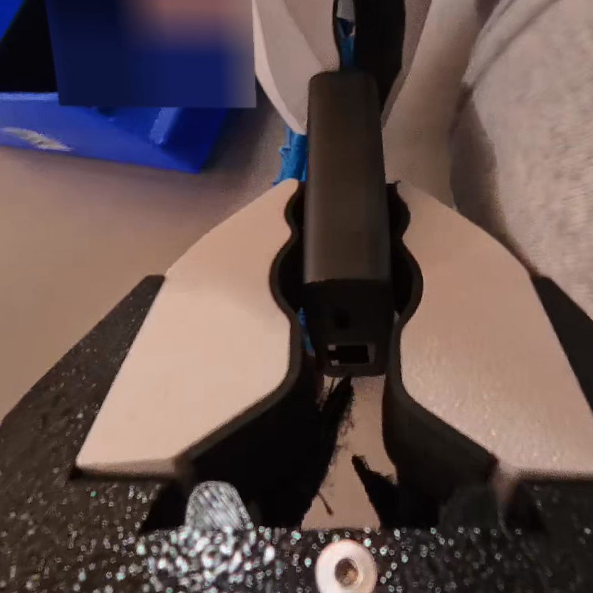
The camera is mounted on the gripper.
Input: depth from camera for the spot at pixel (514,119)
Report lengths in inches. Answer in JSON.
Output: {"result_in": 4.3}
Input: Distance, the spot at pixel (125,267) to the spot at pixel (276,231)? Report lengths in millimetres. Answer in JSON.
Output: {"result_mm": 247}
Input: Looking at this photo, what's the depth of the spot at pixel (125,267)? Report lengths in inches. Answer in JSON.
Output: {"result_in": 13.0}
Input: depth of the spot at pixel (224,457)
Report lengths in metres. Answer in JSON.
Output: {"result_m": 0.070}
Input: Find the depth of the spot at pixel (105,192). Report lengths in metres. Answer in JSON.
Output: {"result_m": 0.359}
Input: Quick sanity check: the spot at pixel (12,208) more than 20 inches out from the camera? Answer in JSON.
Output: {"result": false}
